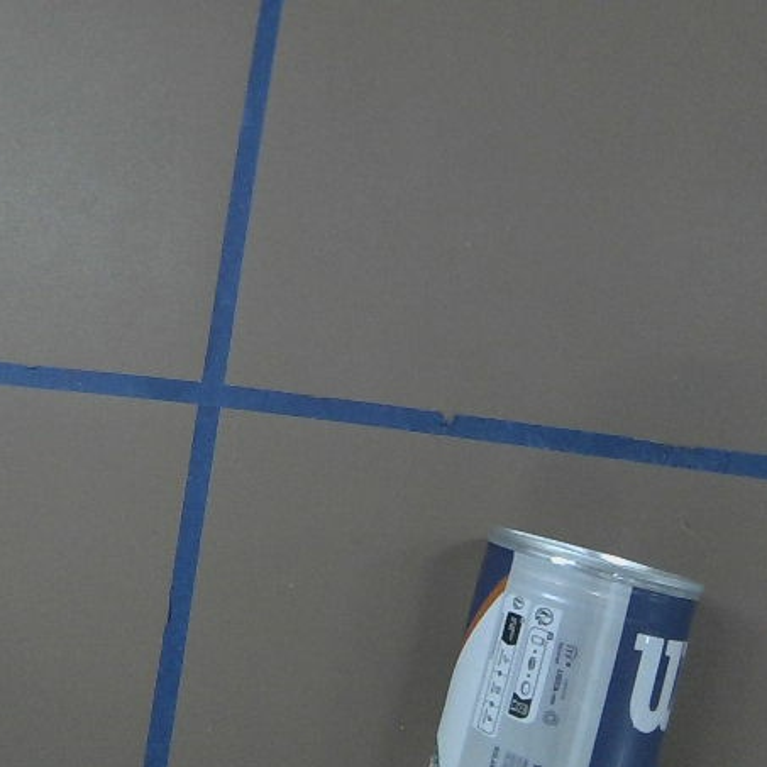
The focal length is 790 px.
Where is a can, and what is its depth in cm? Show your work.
Pixel: (557, 711)
Opposite edges: (456, 667), (667, 722)
Size in pixels = √((667 - 456)² + (722 - 667)²) = 218 px
Physical size ≈ 7.0 cm
Depth = focal length · physical size / size in pixels = 790 · 7.0 / 218 = 25.4 cm
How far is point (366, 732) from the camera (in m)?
0.32
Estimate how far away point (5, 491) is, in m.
0.34
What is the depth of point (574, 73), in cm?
34.4
